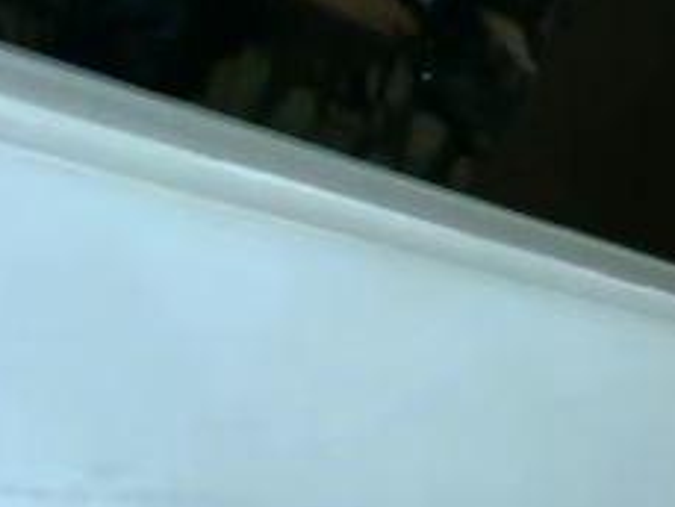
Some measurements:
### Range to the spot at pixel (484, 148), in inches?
about 27.4 inches

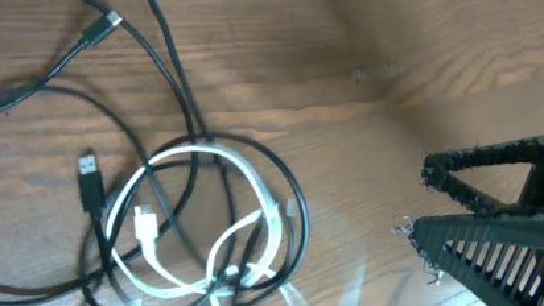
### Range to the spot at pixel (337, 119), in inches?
about 17.2 inches

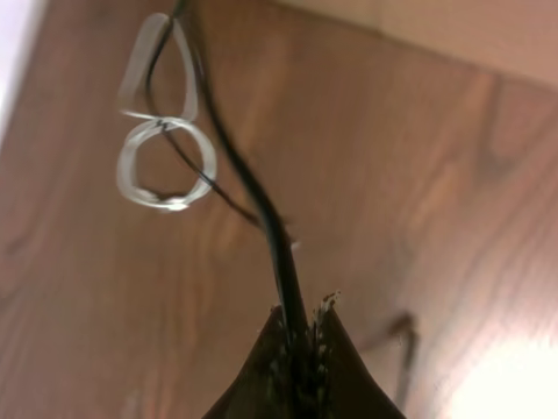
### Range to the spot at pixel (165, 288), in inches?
about 17.3 inches

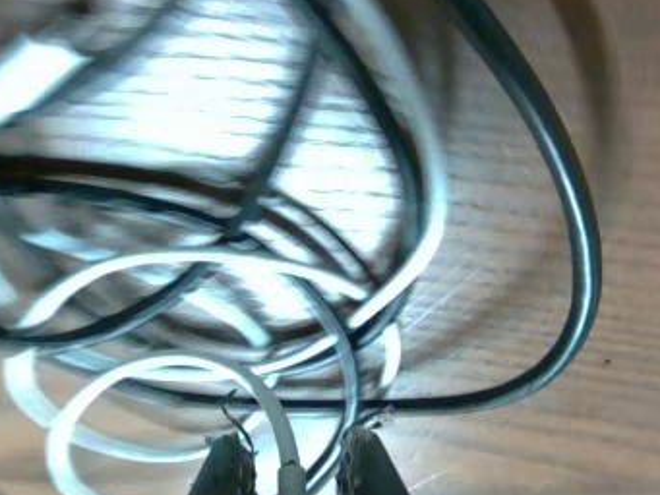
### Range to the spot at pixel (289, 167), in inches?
about 5.1 inches

